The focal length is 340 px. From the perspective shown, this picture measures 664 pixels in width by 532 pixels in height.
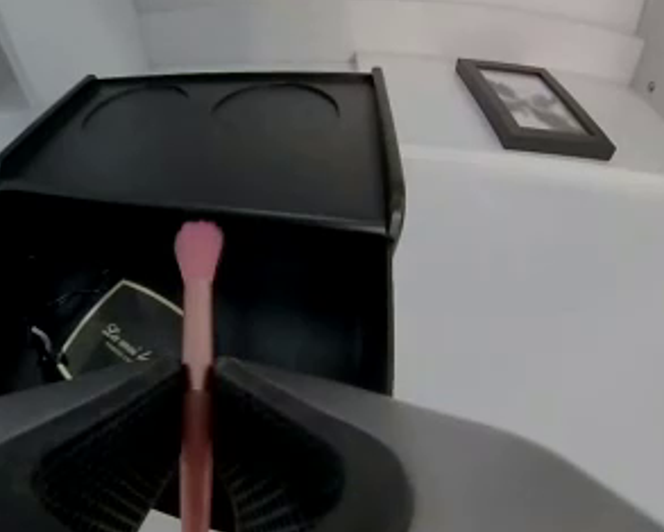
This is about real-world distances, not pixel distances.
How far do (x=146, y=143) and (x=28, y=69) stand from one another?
161mm

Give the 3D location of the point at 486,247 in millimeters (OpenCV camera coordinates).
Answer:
(103, -10, 240)

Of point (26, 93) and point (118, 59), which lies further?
point (118, 59)

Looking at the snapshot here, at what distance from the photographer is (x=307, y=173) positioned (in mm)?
171

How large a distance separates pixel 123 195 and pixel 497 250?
0.235 m

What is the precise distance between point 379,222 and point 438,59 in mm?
342

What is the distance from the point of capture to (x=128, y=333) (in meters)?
0.152

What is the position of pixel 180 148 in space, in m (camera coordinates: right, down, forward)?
(-0.085, -0.068, 0.176)

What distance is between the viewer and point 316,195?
6.37 inches

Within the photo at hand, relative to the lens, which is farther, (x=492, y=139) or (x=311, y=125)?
(x=492, y=139)

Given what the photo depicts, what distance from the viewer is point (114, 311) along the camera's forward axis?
6.15 inches

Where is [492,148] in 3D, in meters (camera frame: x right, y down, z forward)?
(0.142, -0.093, 0.292)

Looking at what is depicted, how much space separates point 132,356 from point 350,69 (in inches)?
14.95

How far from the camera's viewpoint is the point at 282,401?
0.291 feet

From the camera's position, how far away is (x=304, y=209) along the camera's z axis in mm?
156

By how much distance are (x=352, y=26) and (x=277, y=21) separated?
0.092 meters

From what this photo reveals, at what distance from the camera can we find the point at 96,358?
14.2 centimetres

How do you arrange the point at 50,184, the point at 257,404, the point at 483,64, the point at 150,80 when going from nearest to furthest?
the point at 257,404 < the point at 50,184 < the point at 150,80 < the point at 483,64

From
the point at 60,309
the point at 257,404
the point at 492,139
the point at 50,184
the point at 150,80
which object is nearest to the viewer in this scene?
the point at 257,404

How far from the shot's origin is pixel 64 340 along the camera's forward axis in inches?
6.34

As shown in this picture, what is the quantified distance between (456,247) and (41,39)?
1.235 feet

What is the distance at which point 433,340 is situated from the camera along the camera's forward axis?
0.201 metres

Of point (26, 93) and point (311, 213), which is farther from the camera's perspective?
point (26, 93)
